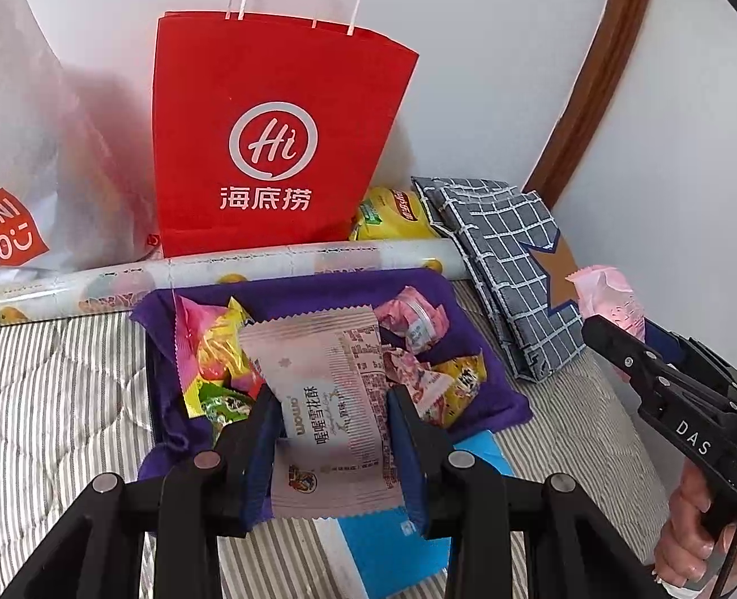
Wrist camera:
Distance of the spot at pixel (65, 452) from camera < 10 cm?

No

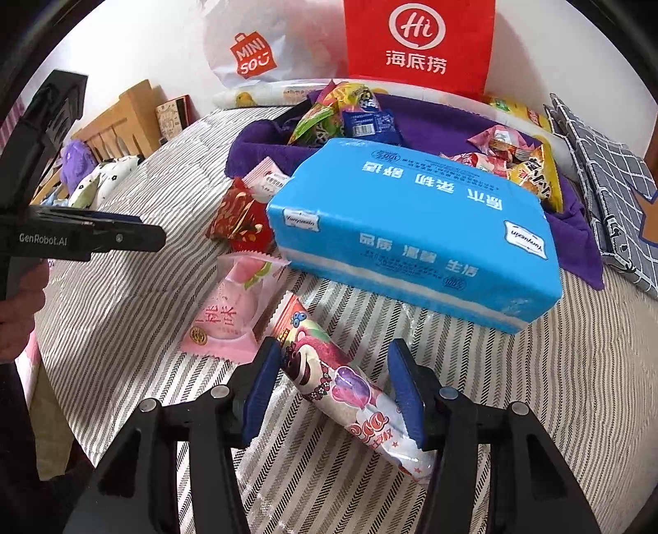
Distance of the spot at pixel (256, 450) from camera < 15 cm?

Yes

